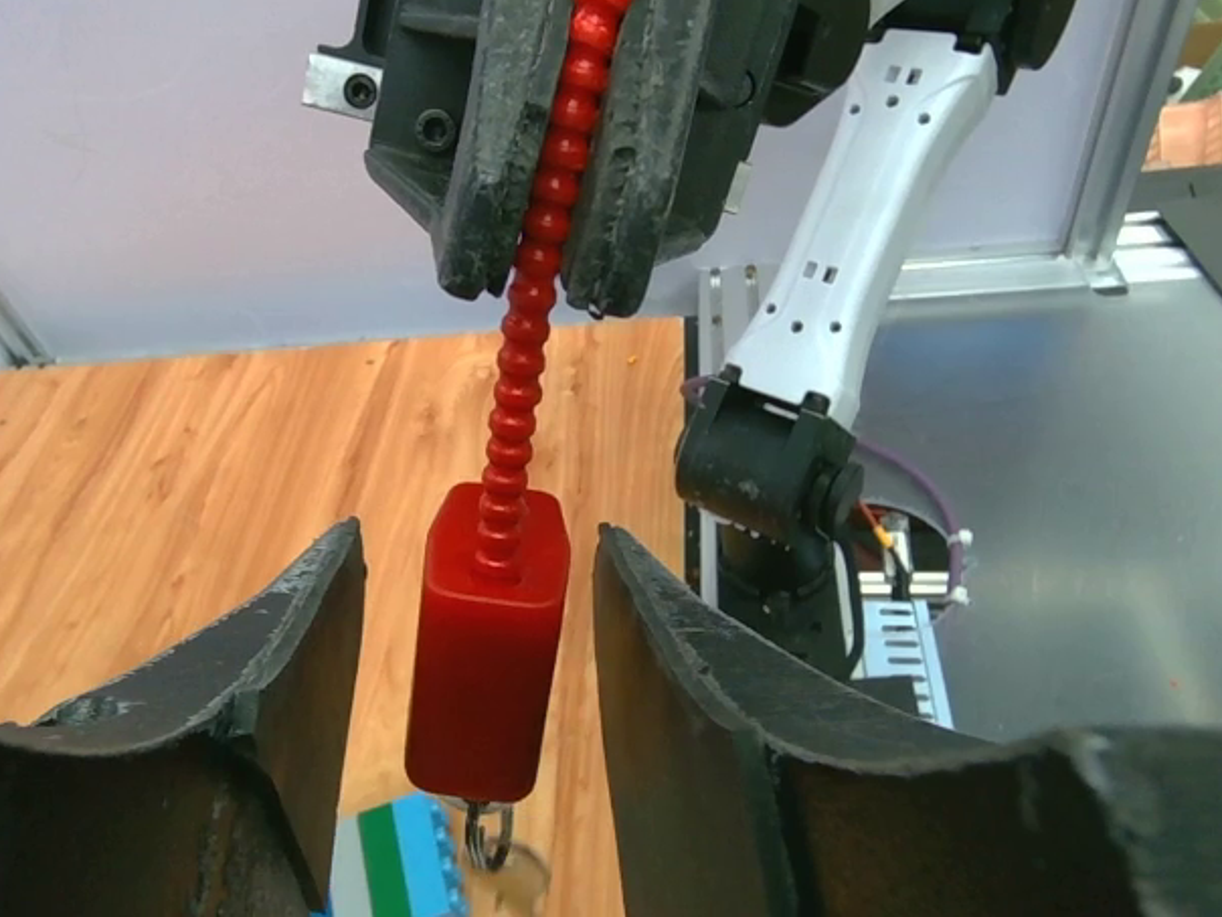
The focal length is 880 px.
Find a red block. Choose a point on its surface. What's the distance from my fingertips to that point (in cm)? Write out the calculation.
Where the fingertips would meet: at (481, 542), depth ≈ 14.9 cm
Red block: at (488, 622), depth ≈ 11.5 cm
Forward = object depth − fingertip depth = 11.5 − 14.9 = -3.4 cm
Right of the fingertips ≈ 0.1 cm
Down from the fingertips ≈ 0.7 cm
Distance = √(forward² + right² + down²) = √((-3.4)² + 0.1² + 0.7²) = 3.5 cm
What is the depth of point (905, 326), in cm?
66.9
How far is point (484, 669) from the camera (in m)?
0.118
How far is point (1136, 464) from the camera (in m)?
0.541
